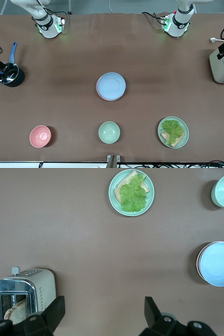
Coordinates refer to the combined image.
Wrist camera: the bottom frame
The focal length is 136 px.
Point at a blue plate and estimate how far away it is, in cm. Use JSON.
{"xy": [213, 264], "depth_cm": 63.2}
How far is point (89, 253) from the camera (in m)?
0.629
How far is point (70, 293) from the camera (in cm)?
64.6
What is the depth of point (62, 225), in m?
0.615
